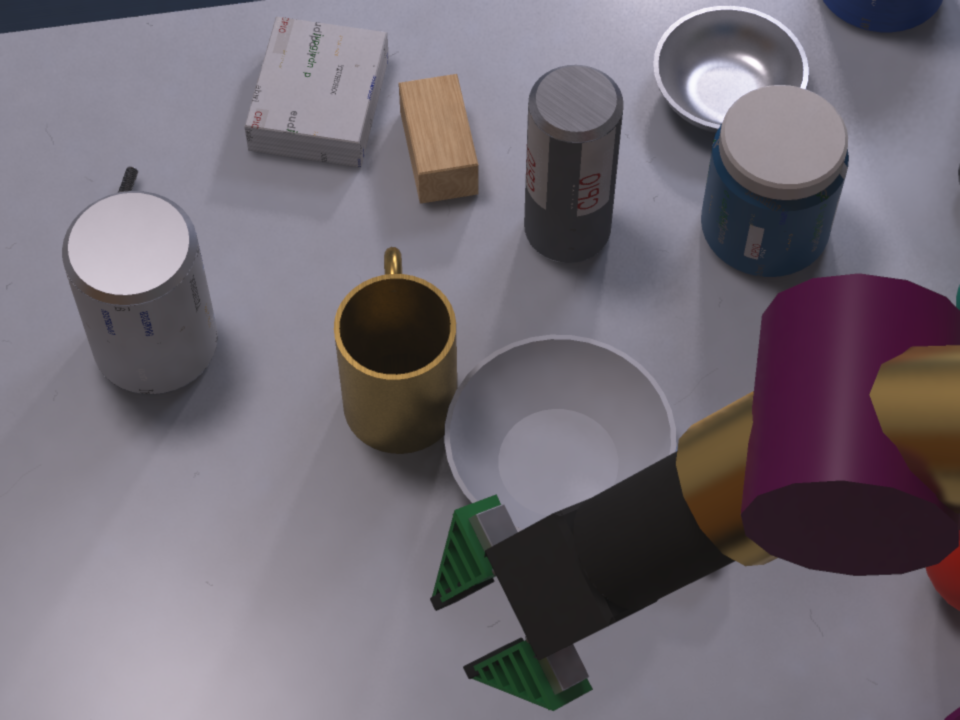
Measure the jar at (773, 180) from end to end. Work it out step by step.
Physical span ≈ 11.5 cm
Edge pixels: (751, 273), (797, 87)
Apparent span = √((797 − 751)² + (273 − 87)²) = 192 px
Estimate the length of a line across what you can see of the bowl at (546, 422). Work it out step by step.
Physical span ≈ 12.6 cm
Edge pixels: (451, 470), (647, 372)
Apparent span = √((647 − 451)² + (470 − 372)²) = 219 px
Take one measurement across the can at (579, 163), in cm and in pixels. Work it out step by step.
Physical span ≈ 5.2 cm
Edge pixels: (526, 161), (617, 166)
Apparent span = √((617 − 526)² + (166 − 161)²) = 91 px
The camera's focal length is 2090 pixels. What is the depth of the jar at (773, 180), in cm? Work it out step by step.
Distance = focal length × physical span ÷ apparent span = 2090 × 11.5 ÷ 192 = 125.2 cm
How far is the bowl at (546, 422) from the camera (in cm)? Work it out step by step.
Distance = focal length × physical span ÷ apparent span = 2090 × 12.6 ÷ 219 = 120.2 cm
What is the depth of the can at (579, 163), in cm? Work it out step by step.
Distance = focal length × physical span ÷ apparent span = 2090 × 5.2 ÷ 91 = 119.4 cm
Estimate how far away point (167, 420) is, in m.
1.21
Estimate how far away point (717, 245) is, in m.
1.25
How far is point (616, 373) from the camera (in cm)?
119.6
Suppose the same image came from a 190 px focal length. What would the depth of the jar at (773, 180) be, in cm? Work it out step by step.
Distance = focal length × physical span ÷ apparent span = 190 × 11.5 ÷ 192 = 11.4 cm
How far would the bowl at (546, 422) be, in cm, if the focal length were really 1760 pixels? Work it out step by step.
Distance = focal length × physical span ÷ apparent span = 1760 × 12.6 ÷ 219 = 101.3 cm
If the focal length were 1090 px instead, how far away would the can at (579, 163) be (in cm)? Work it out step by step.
Distance = focal length × physical span ÷ apparent span = 1090 × 5.2 ÷ 91 = 62.3 cm
